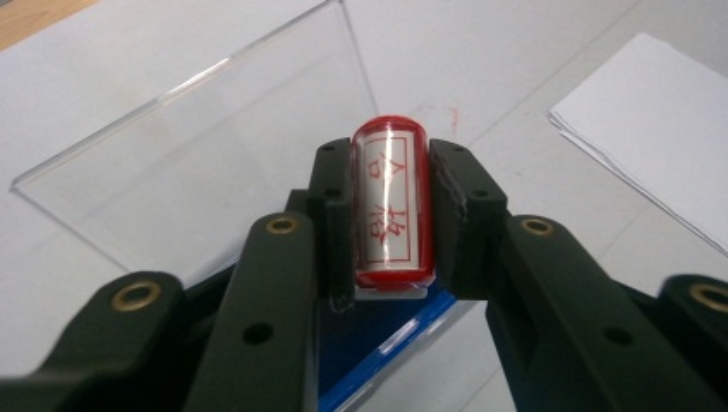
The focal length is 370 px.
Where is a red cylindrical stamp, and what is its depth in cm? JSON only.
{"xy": [390, 160], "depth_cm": 10.5}
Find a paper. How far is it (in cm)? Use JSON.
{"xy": [643, 115], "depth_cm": 22.6}
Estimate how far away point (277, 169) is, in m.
0.225
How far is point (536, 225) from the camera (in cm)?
8.1
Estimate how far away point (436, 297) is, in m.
0.173
